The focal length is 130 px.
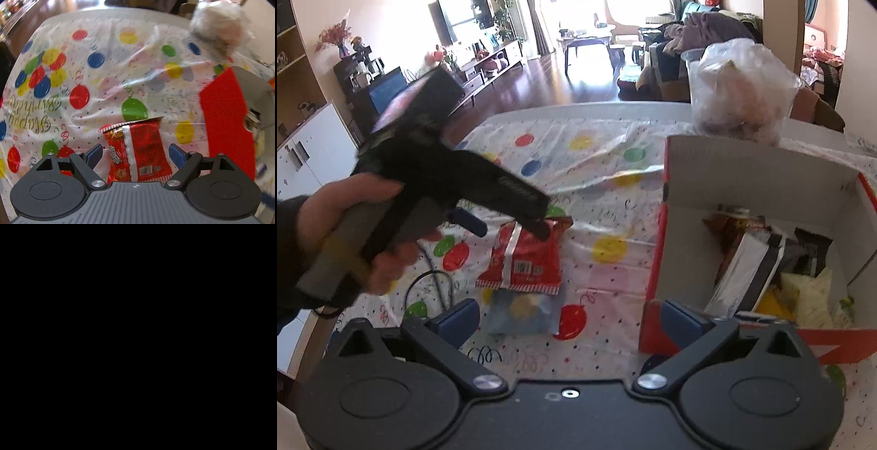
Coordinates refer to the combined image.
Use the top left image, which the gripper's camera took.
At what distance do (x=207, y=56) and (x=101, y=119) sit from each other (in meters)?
0.34

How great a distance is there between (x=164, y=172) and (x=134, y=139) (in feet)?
0.22

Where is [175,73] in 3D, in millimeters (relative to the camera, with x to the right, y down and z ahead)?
(88, -90, 265)

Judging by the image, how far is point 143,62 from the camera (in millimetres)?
261

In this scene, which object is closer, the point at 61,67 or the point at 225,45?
the point at 61,67

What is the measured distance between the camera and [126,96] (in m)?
0.23

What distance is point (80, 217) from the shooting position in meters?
0.03

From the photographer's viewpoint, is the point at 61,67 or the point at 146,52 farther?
the point at 146,52

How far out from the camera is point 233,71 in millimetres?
160

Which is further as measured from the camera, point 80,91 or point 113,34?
point 113,34

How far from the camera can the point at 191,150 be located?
0.713ft

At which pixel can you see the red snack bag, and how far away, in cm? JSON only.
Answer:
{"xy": [142, 152], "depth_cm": 17.1}

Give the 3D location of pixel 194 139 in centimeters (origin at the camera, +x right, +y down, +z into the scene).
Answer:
(11.1, 4.7, 22.5)

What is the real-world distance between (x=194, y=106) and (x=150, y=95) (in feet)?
0.32

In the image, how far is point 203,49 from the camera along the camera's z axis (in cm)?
32.4

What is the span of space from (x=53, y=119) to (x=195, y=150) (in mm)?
263

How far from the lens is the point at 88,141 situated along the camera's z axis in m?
0.19

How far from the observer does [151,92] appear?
0.786 feet
